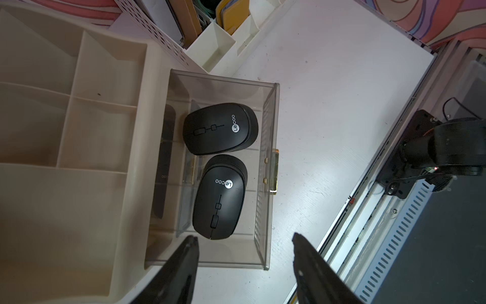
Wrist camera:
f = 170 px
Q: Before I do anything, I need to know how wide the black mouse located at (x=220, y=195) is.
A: 6.0 centimeters
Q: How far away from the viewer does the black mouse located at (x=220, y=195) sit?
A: 21.4 centimeters
